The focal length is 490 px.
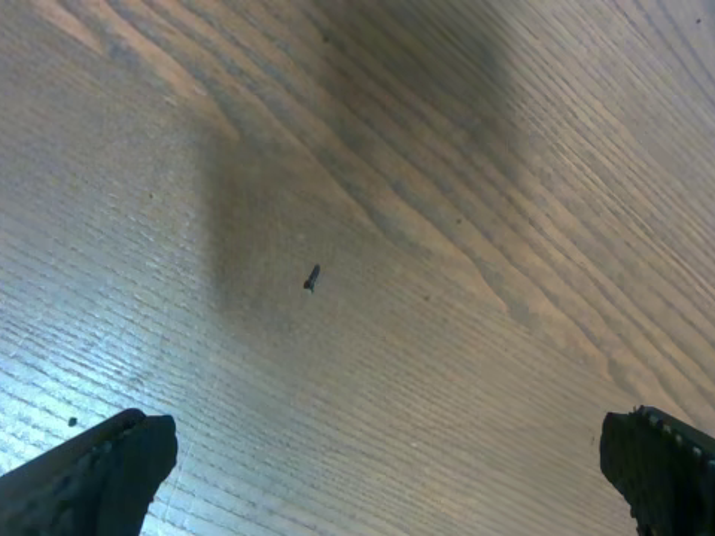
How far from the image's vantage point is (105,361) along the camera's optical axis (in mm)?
202

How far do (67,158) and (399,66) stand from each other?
15.0 cm

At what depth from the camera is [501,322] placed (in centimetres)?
25.6

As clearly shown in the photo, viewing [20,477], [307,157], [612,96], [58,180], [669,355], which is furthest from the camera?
[669,355]

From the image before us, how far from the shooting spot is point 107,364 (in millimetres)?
202

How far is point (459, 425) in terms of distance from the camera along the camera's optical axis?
0.251 m

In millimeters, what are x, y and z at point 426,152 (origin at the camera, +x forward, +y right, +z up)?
(240, 35, 58)

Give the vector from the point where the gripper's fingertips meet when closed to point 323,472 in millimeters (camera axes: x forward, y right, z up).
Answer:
(135, -21, -63)

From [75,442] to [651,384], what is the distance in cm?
31.5

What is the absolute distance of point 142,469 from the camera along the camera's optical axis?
9.1 centimetres

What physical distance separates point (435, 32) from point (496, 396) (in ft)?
0.630

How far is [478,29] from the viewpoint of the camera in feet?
0.806

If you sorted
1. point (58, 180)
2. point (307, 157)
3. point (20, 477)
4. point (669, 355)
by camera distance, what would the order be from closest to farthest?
1. point (20, 477)
2. point (58, 180)
3. point (307, 157)
4. point (669, 355)

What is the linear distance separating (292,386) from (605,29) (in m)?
0.263

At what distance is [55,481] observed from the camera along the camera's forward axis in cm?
6.8

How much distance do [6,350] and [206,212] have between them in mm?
91

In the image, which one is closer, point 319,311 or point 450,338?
point 319,311

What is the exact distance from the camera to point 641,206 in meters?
0.282

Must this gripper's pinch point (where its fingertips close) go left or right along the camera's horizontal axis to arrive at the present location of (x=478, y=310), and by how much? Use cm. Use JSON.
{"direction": "right", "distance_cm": 5.9}

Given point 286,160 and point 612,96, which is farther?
point 612,96

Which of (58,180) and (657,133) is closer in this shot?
(58,180)

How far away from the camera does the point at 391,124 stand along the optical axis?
0.766 feet

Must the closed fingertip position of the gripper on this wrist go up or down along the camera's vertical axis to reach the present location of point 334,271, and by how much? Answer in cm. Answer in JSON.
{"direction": "up", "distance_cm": 3.2}

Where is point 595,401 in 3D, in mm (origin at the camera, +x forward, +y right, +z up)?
(277, 141, -79)

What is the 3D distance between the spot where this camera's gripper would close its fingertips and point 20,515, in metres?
0.058

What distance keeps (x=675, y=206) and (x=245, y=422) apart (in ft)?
0.924

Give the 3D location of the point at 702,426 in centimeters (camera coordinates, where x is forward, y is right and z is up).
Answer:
(30.5, 23.0, -10.6)
